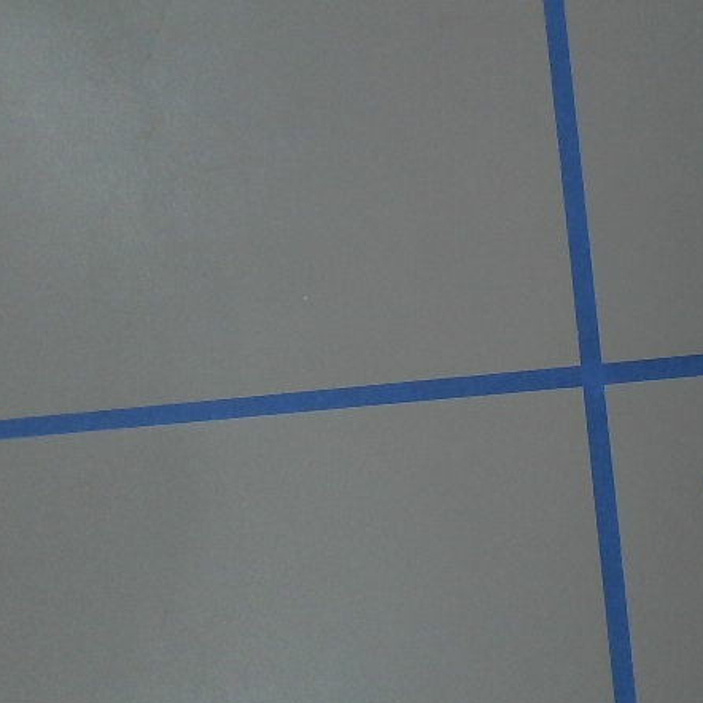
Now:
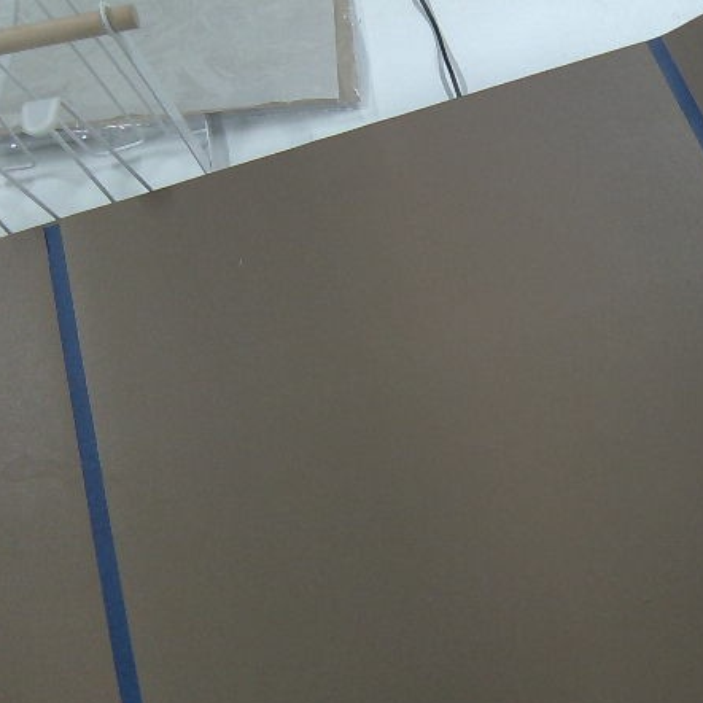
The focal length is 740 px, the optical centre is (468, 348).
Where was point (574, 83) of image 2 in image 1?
out of view
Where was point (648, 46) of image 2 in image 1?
out of view
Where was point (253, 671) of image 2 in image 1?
[699, 118]
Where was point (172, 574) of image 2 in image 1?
[622, 6]
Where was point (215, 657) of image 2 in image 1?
[660, 96]
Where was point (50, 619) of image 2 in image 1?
[488, 27]
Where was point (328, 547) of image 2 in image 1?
out of view
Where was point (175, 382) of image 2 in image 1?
out of view
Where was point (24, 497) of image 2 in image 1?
out of view
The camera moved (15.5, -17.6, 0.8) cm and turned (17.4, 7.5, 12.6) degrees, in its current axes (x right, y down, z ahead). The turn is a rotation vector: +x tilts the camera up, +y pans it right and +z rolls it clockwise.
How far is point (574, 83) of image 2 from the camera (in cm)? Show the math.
Same point in image 1: out of view, so can't triangulate
Estimated depth ≈ 48.0 cm
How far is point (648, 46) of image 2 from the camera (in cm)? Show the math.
Same point in image 1: out of view, so can't triangulate
Estimated depth ≈ 48.8 cm
